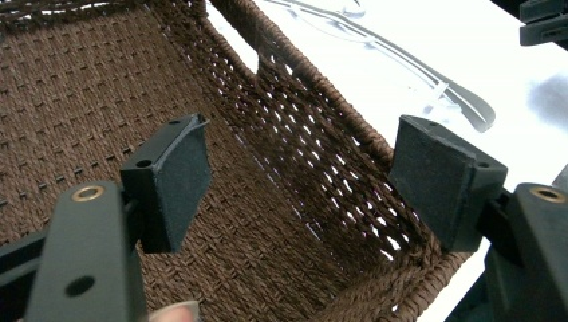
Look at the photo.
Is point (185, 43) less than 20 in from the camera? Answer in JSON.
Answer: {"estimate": true}
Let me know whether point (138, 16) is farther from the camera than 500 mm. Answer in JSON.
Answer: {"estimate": false}
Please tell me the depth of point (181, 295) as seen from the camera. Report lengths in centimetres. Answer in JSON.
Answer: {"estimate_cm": 18.7}
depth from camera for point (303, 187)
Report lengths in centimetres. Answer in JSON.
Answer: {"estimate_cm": 21.2}
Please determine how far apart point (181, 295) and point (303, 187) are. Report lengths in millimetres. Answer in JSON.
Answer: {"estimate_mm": 109}
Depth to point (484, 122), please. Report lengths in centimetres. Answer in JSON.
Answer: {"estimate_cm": 33.9}
